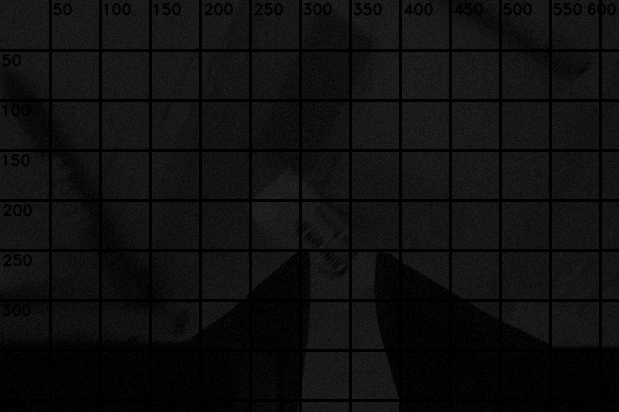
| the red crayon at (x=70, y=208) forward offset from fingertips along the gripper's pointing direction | 7 mm |
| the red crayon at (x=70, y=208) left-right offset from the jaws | left 83 mm |
